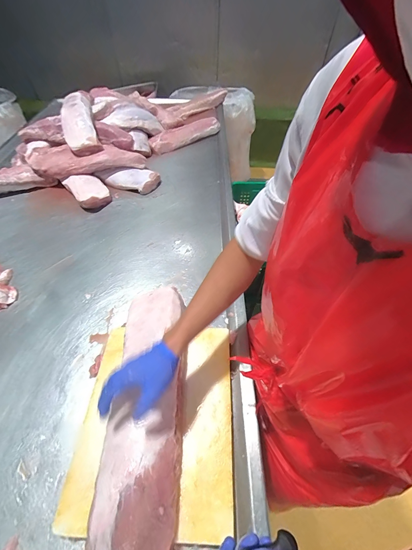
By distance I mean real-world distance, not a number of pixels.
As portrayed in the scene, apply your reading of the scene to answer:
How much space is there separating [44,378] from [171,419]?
0.34 m

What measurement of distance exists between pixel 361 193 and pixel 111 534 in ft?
1.78

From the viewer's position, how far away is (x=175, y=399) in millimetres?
500

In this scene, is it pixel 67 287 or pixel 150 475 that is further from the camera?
pixel 67 287

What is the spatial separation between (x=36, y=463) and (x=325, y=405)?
1.885 feet

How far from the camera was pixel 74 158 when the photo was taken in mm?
1095

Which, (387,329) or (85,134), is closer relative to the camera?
(387,329)

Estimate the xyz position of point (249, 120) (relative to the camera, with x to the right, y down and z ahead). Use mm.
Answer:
(366, -1291, 2123)

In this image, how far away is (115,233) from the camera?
942mm

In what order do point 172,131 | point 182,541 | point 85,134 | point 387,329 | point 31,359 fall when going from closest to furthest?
point 387,329 < point 182,541 < point 31,359 < point 85,134 < point 172,131

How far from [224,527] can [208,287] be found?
0.39 m

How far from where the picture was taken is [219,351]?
0.60 meters

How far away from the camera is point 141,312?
60.6cm

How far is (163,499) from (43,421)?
32.0 cm

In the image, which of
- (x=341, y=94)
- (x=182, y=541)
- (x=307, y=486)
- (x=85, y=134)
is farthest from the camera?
(x=85, y=134)

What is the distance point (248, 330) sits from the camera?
626 mm

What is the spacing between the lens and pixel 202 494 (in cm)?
44.3

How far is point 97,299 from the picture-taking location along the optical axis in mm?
749

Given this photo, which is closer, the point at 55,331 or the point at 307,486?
the point at 307,486

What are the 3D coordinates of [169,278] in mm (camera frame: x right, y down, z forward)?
(-111, 12, 779)

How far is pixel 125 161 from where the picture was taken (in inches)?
44.52

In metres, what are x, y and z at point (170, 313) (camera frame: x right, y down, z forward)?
(-0.084, 0.091, 0.596)
